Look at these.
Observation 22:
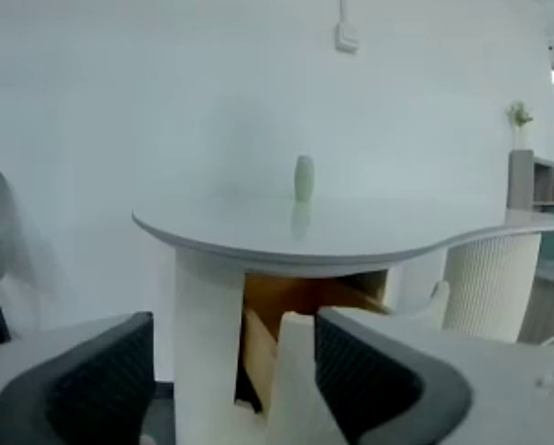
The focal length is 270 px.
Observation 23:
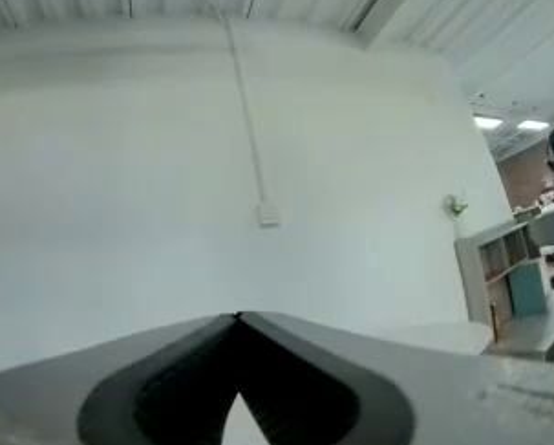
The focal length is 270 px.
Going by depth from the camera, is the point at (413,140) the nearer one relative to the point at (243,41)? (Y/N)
N
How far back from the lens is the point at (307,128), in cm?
Roughly 135cm
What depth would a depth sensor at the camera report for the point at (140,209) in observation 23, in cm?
Roughly 99cm
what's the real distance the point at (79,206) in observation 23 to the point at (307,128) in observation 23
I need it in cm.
Roughly 112cm
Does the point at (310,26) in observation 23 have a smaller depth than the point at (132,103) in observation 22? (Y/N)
N
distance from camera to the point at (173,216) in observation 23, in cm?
Roughly 104cm
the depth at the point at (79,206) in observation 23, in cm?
Roughly 91cm
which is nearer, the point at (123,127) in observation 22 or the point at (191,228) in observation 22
The point at (191,228) in observation 22
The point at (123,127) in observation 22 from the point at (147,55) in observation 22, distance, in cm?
Roughly 23cm
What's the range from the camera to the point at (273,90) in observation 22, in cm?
Roughly 81cm
